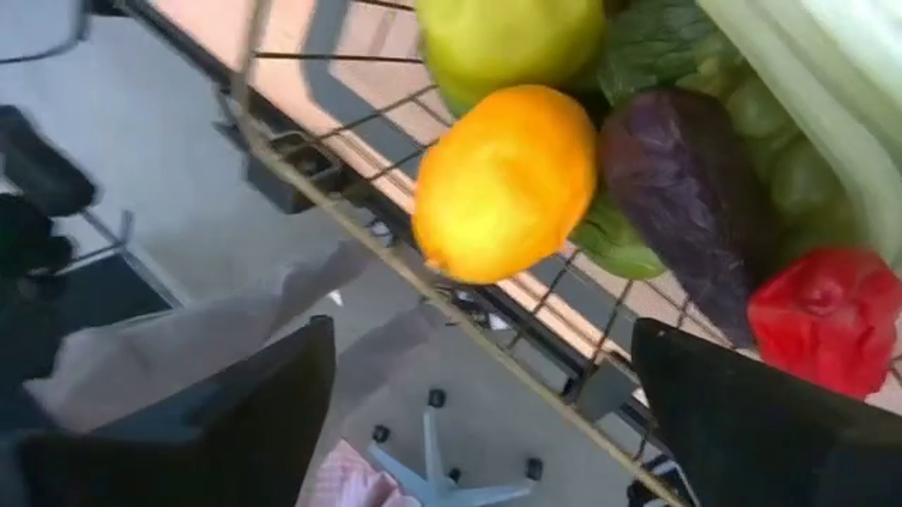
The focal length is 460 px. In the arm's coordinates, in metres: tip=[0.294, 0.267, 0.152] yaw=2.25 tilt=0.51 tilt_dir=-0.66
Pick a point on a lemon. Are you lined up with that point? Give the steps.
Lemon: pixel (503, 183)
Where the gripper would land: (551, 258)
Gap right in the image ≈ -0.015 m
Gap up in the image ≈ 0.024 m
Image right, in the arm's axes = (cos(yaw), sin(yaw)) = (cos(2.25), sin(2.25)) = (-0.628, 0.778)
Image up, in the arm's axes = (-sin(yaw), cos(yaw)) = (-0.778, -0.628)
Move = gap right × image right + gap up × image up = -0.015 × (-0.628, 0.778) + 0.024 × (-0.778, -0.628) = (-0.009, -0.027) m
Target = tip + move = (0.294, 0.267) + (-0.009, -0.027) = (0.285, 0.240) m
Length of the move = √((-0.009)² + (-0.027)²) = 0.028 m
Lined up (within 0.02 m)? 0.028 ≥ 0.02, so no
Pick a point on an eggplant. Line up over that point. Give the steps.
Eggplant: pixel (682, 197)
Where the gripper would land: (551, 258)
Gap right in the image ≈ 0.032 m
Gap up in the image ≈ 0.023 m
Image right, in the arm's axes = (cos(yaw), sin(yaw)) = (cos(2.25), sin(2.25)) = (-0.628, 0.778)
Image up, in the arm's axes = (-sin(yaw), cos(yaw)) = (-0.778, -0.628)
Move = gap right × image right + gap up × image up = 0.032 × (-0.628, 0.778) + 0.023 × (-0.778, -0.628) = (-0.038, 0.010) m
Target = tip + move = (0.294, 0.267) + (-0.038, 0.010) = (0.256, 0.277) m
Length of the move = √((-0.038)² + 0.010²) = 0.039 m
Lined up already (within 0.02 m)? 0.039 ≥ 0.02, so no
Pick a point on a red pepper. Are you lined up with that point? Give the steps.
Red pepper: pixel (828, 317)
Where the gripper would land: (551, 258)
Gap right in the image ≈ 0.071 m
Gap up in the image ≈ 0.002 m
Image right, in the arm's axes = (cos(yaw), sin(yaw)) = (cos(2.25), sin(2.25)) = (-0.628, 0.778)
Image up, in the arm's axes = (-sin(yaw), cos(yaw)) = (-0.778, -0.628)
Move = gap right × image right + gap up × image up = 0.071 × (-0.628, 0.778) + 0.002 × (-0.778, -0.628) = (-0.046, 0.054) m
Target = tip + move = (0.294, 0.267) + (-0.046, 0.054) = (0.248, 0.321) m
Length of the move = √((-0.046)² + 0.054²) = 0.071 m
Lined up (within 0.02 m)? 0.071 ≥ 0.02, so no
